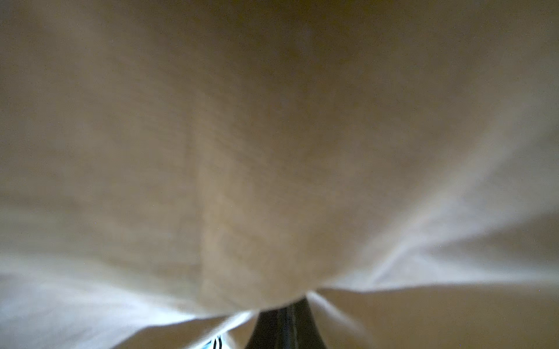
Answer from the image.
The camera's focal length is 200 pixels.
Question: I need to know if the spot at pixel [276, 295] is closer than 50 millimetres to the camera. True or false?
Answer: False

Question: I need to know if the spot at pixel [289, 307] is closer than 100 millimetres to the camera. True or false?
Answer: True

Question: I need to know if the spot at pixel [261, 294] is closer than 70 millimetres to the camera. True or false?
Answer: False

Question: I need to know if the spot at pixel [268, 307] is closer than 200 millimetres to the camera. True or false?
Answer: True

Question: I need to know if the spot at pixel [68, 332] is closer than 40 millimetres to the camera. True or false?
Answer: False

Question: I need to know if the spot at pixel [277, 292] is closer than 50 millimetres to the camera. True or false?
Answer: False

